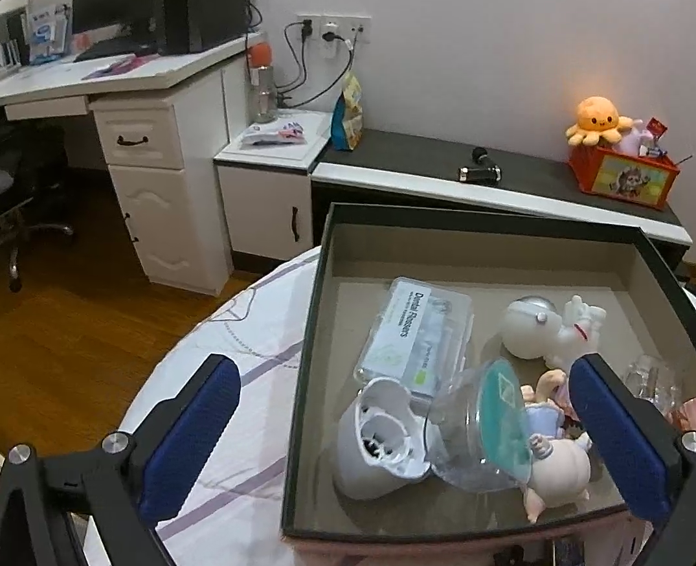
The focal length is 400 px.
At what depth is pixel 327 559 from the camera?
0.173 metres

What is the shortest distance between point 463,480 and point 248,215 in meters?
1.130

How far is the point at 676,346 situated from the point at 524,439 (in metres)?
0.172

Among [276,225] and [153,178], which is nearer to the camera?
[153,178]

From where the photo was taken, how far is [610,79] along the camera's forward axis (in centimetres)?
94.9

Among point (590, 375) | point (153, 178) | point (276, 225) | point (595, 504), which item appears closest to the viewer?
point (590, 375)

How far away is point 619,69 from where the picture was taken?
3.010 ft

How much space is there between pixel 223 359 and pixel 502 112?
1293 mm

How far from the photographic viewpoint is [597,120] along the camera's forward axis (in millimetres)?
913

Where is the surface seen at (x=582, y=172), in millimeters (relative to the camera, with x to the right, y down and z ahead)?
(719, -333, 1044)

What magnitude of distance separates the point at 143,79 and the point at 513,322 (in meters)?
0.959

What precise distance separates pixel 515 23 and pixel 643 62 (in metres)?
0.463

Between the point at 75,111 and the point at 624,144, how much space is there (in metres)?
1.611

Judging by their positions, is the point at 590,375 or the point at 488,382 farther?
the point at 488,382

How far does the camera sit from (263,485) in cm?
20.3

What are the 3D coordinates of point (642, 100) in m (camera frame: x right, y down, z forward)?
(0.969, -0.595, 0.954)

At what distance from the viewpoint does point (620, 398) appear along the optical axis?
0.075 m

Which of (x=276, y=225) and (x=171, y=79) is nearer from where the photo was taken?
(x=171, y=79)

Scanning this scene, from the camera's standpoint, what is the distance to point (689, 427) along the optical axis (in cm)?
17.0

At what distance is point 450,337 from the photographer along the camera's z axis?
9.42 inches

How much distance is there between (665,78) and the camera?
873 mm

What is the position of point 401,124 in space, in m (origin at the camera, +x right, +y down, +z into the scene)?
(0.171, -0.531, 1.259)

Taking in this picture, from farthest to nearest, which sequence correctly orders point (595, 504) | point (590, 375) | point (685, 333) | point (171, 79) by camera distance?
point (171, 79) > point (685, 333) > point (595, 504) > point (590, 375)
